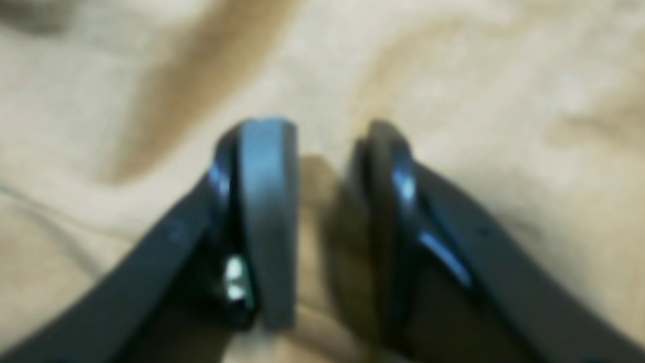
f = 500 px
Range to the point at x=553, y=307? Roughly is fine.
approximately 6 centimetres
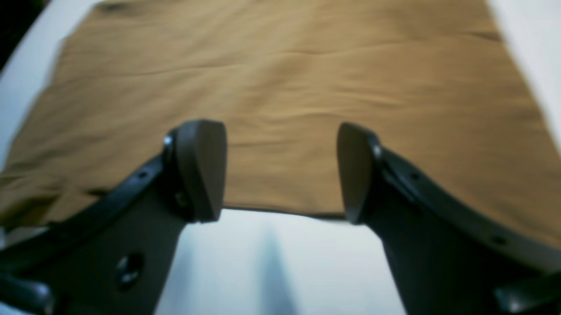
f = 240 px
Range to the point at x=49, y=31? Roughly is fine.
approximately 46 centimetres
